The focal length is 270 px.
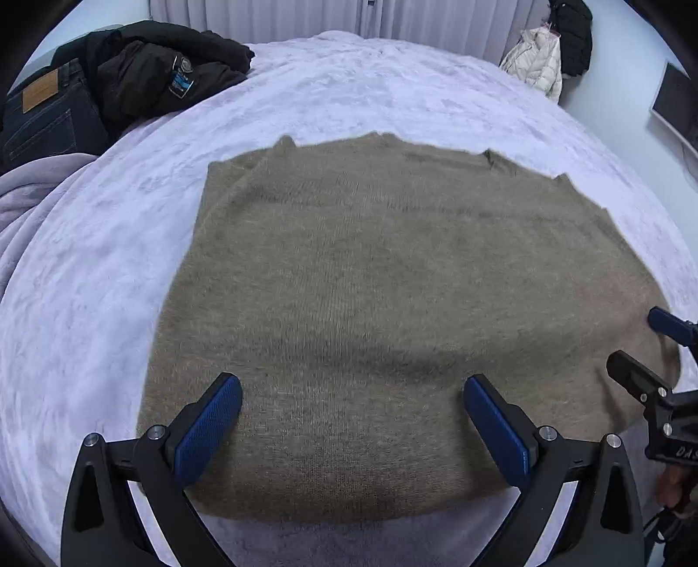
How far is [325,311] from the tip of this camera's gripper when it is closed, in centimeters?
3.1

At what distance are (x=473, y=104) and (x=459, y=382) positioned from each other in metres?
0.47

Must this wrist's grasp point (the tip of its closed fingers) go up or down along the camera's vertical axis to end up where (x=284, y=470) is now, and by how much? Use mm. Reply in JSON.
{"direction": "down", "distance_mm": 39}

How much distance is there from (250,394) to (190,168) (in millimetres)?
242

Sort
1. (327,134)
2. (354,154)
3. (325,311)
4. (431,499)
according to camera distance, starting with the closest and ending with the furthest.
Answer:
(431,499)
(325,311)
(354,154)
(327,134)

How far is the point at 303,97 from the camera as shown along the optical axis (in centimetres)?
30.0

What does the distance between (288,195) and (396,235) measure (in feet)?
0.28

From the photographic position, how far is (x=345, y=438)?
0.10 metres

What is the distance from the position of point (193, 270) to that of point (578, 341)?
243mm

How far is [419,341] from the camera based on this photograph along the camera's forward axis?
127mm

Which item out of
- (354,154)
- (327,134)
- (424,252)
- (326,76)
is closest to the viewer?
(424,252)

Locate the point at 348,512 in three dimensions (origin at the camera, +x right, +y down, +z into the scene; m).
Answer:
(-0.001, 0.091, 0.088)

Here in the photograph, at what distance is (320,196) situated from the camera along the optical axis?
7.27 inches

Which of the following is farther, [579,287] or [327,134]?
[327,134]

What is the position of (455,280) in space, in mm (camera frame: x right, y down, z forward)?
(61, -10, 149)

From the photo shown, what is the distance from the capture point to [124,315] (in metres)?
0.13

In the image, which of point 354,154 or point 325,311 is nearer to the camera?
point 325,311

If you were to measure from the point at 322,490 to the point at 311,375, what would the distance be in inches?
2.08

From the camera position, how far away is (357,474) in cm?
9.6

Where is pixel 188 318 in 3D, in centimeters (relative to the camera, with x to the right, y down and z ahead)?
(-8.6, 1.1, 12.3)

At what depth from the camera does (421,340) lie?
0.417 feet

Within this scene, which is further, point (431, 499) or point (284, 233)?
point (284, 233)

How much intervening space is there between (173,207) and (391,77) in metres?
0.48

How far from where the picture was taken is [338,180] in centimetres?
19.5

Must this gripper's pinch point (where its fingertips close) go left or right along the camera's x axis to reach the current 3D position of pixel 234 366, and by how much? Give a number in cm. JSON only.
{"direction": "left", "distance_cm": 5.5}

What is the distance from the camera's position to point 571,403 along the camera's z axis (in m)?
0.11

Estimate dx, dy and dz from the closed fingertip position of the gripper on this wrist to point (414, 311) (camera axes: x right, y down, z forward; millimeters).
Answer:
(33, -28, 6)
